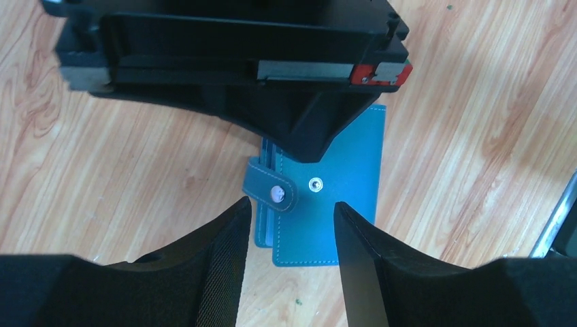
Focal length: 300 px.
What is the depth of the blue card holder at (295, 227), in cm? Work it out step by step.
Actual size ~ 8.7 cm
Edge pixels: (243, 185), (377, 185)
Size in the image = 377 - 243 = 134 px
Depth = focal length * actual size / size in the image = 300 * 8.7 / 134 = 19.5 cm
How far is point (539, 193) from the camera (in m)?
0.226
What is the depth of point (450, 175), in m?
0.216
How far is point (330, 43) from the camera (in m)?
0.077
